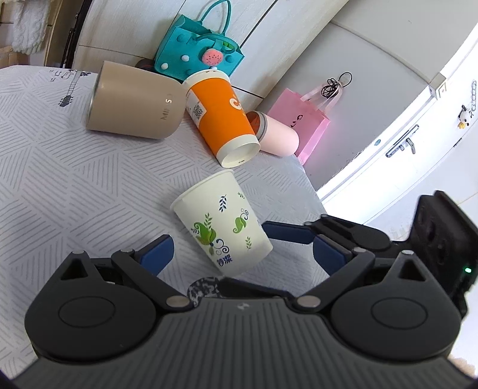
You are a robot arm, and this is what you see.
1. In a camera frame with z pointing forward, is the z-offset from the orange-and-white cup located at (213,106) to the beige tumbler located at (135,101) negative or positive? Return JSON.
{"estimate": "negative"}
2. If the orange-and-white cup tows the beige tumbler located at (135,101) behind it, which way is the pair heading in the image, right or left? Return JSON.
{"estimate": "right"}
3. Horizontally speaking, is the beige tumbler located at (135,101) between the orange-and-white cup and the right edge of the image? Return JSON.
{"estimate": "no"}
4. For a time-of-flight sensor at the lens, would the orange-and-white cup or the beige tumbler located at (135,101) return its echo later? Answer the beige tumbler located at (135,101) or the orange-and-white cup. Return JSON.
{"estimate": "the orange-and-white cup"}
